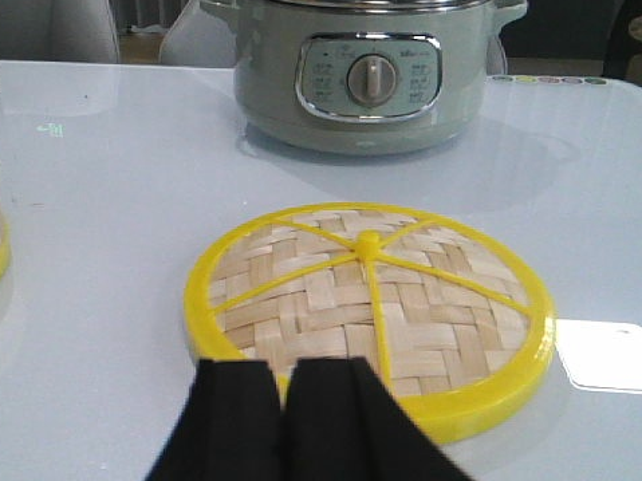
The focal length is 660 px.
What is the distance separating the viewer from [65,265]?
442 mm

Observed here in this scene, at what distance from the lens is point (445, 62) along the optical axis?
1.842 feet

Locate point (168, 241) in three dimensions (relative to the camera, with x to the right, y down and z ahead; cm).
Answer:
(-11.2, 0.1, 47.7)

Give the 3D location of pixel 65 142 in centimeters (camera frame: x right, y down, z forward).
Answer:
(-24.8, -9.5, 62.6)

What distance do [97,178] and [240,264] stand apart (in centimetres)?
22.0

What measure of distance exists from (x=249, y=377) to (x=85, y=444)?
24.3 centimetres

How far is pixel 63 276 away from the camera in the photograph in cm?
43.1

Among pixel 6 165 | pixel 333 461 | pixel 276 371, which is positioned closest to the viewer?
pixel 333 461

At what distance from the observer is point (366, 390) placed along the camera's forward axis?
0.101 metres

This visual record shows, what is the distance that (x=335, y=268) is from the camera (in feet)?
1.271

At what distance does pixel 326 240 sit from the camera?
0.416m

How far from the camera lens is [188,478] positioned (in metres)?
0.080

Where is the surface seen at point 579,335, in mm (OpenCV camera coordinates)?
(152, 56, 406)

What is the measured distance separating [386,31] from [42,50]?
0.635 m

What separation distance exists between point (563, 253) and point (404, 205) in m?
0.124

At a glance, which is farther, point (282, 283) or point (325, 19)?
point (325, 19)

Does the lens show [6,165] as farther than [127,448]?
Yes

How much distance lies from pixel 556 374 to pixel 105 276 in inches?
11.16

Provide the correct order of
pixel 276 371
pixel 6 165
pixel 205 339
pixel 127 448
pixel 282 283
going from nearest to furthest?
pixel 127 448
pixel 276 371
pixel 205 339
pixel 282 283
pixel 6 165

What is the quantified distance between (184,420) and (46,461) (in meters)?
0.246

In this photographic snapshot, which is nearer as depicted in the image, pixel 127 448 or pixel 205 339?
pixel 127 448

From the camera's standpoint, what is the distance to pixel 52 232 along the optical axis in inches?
18.91

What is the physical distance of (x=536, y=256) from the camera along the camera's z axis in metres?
0.481
